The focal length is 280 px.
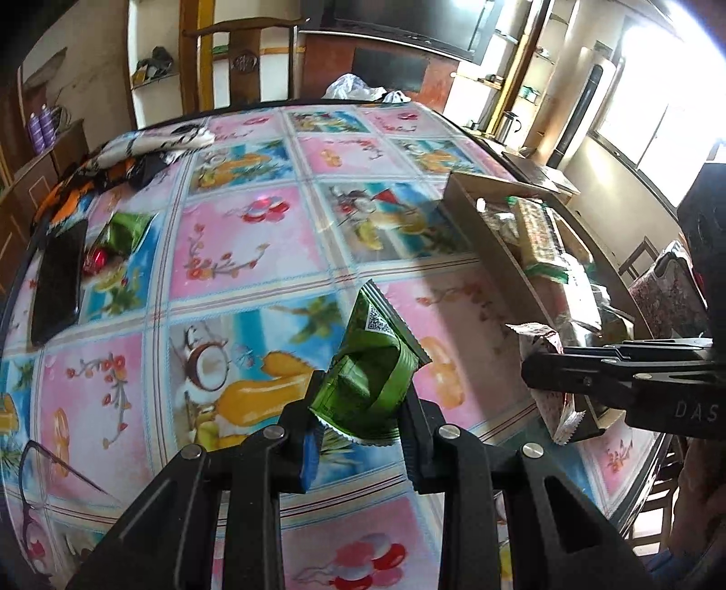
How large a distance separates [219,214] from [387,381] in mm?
234

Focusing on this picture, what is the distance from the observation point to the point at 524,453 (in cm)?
6.3

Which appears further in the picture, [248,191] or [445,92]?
[445,92]

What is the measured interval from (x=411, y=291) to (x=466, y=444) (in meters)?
0.160

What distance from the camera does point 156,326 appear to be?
165mm

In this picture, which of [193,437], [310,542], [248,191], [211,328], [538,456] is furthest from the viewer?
[248,191]

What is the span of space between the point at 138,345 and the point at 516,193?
45.0 cm

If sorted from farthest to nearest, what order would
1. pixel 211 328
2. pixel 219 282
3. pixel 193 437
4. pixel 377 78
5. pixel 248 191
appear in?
1. pixel 377 78
2. pixel 248 191
3. pixel 219 282
4. pixel 211 328
5. pixel 193 437

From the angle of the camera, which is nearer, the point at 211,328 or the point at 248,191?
the point at 211,328

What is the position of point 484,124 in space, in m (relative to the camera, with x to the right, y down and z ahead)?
(1.055, -1.549, 1.852)

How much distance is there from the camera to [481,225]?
0.245m

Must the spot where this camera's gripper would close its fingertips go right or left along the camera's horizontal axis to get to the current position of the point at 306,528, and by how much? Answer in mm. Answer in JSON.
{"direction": "left", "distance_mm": 30}

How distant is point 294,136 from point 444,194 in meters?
0.241

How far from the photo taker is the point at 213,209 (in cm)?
24.0

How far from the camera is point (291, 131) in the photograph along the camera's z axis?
0.368m

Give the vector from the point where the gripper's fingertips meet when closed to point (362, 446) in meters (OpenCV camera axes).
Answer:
(0.001, 0.047, 0.018)

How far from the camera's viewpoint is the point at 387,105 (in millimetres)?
504

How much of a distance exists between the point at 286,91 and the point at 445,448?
3.903 feet

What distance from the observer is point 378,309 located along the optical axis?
0.112 m

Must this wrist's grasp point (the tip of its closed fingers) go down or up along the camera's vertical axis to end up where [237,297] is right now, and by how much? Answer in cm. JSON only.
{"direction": "up", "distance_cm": 4.0}

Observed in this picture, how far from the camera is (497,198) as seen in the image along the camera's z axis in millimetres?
322

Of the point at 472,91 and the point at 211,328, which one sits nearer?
the point at 211,328

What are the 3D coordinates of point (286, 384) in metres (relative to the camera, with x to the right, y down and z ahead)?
(-0.046, 0.048, 0.163)

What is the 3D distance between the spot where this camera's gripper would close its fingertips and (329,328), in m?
0.065

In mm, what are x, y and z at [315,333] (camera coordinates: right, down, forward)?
(-31, 19, 185)

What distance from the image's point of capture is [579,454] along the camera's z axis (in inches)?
6.16

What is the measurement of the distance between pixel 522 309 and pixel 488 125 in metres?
2.453
